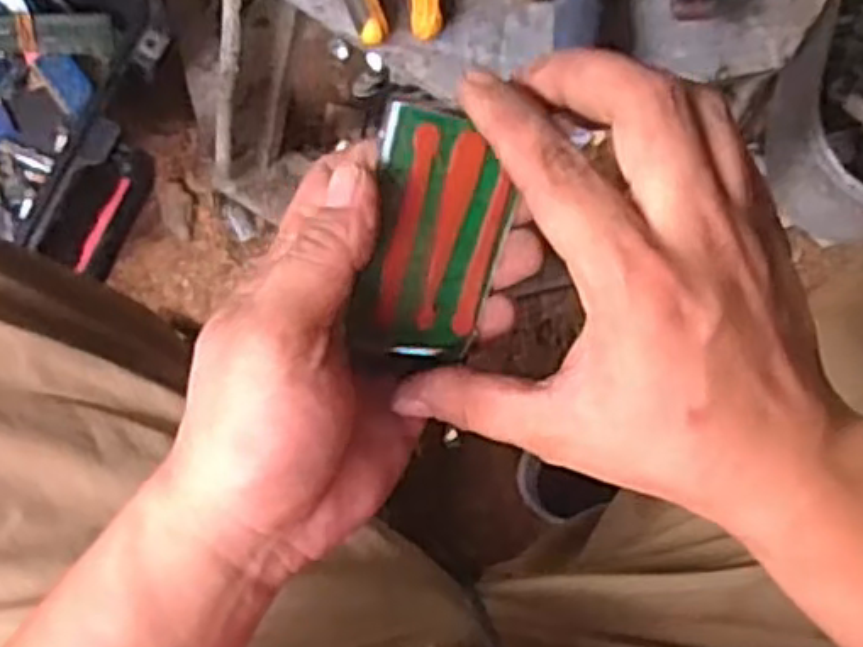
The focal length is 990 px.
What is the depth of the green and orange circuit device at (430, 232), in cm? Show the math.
Edges: (456, 110), (413, 364)
Real size ≈ 8.1 cm
Apparent size = √((456 − 413)² + (364 − 110)²) = 258 px
Distance = focal length × real size / apparent size = 990 × 8.1 / 258 = 31.1 cm
